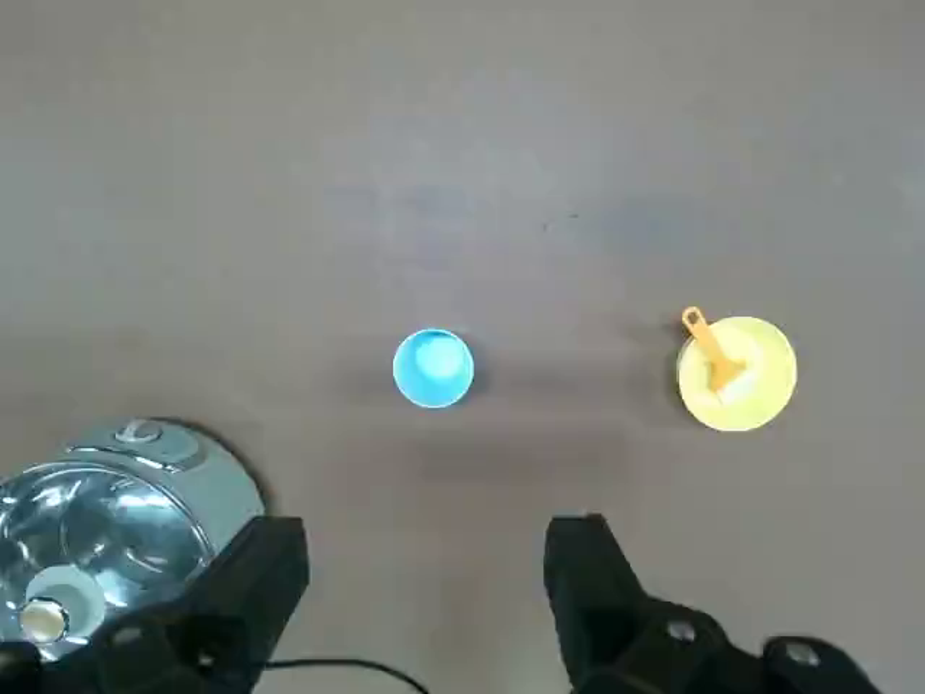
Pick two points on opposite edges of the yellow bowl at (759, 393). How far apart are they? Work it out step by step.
Actual span ≈ 11.7 cm
Edge pixels: (737, 317), (737, 430)
Span in the image = 430 - 317 = 113 px
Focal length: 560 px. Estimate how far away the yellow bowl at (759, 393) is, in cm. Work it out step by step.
Depth = focal length × actual span / span in the image = 560 × 11.7 / 113 = 58.0 cm
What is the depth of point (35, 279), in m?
0.611
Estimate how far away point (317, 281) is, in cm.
60.3
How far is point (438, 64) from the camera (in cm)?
56.6
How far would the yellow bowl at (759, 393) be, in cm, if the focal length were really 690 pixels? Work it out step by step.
Depth = focal length × actual span / span in the image = 690 × 11.7 / 113 = 71.4 cm
